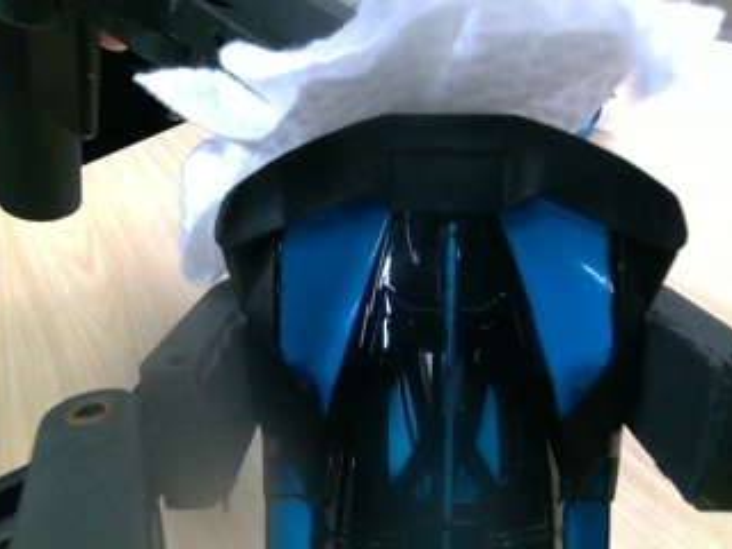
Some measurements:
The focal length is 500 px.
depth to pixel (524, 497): 7.6 centimeters
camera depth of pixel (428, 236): 7.4 centimeters
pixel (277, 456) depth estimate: 7.6 centimeters
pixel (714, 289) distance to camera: 23.4 centimeters
